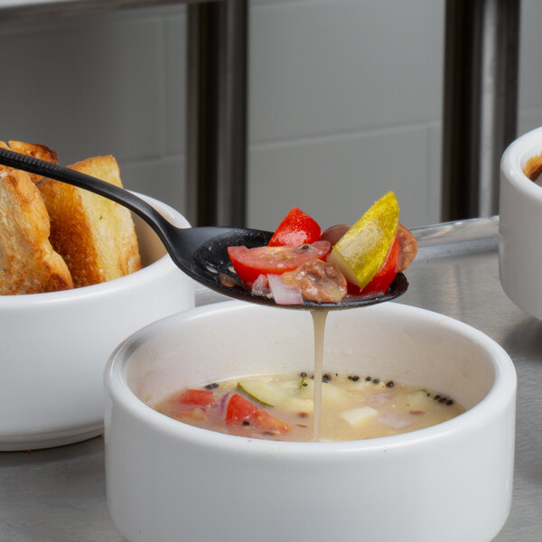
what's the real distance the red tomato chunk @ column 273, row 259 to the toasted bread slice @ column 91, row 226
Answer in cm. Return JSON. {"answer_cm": 8.7}
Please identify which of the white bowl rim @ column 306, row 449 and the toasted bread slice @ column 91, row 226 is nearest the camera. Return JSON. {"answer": "white bowl rim"}
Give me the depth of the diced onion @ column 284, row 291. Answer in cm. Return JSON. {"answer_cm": 52.5}
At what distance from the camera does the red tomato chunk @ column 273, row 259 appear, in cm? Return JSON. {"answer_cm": 54.2}
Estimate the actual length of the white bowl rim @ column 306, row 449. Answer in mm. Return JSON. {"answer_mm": 114}
